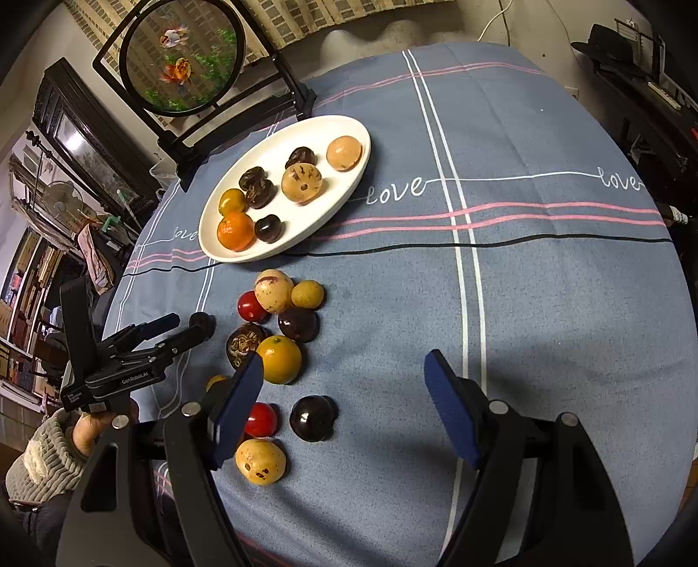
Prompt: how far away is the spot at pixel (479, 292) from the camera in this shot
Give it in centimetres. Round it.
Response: Roughly 18 centimetres

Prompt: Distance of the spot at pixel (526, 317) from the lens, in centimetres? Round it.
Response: Roughly 15 centimetres

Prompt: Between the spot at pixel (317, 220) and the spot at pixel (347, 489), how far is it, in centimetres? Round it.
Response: Roughly 23 centimetres

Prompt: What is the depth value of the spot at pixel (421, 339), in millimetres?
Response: Roughly 187 millimetres

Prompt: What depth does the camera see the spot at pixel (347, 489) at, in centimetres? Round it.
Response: Roughly 15 centimetres

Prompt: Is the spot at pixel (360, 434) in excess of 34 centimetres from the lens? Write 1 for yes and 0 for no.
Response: 0

